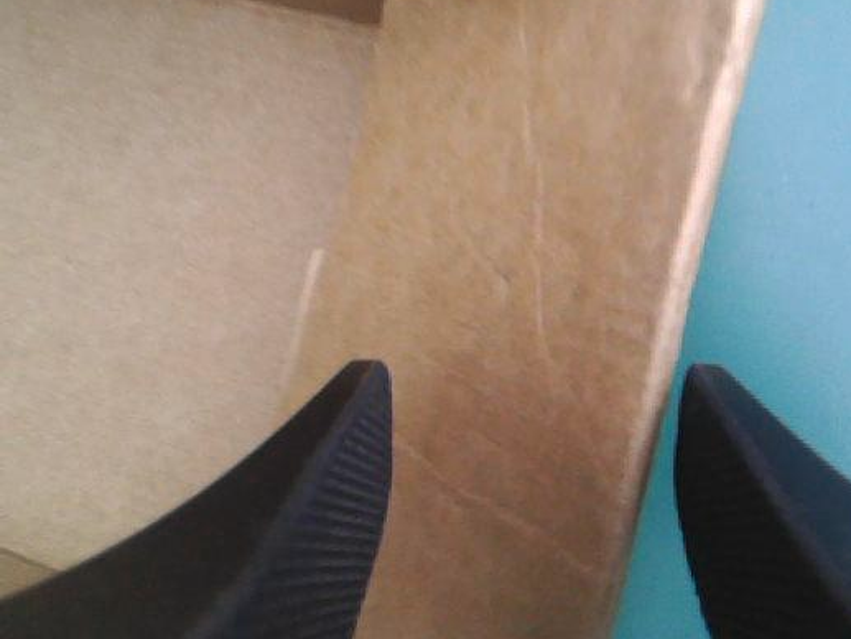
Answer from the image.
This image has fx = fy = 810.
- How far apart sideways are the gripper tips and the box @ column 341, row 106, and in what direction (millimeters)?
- 55 millimetres to the left
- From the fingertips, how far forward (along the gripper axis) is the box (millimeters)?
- 127 millimetres
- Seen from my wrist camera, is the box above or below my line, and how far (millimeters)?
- 17 millimetres up
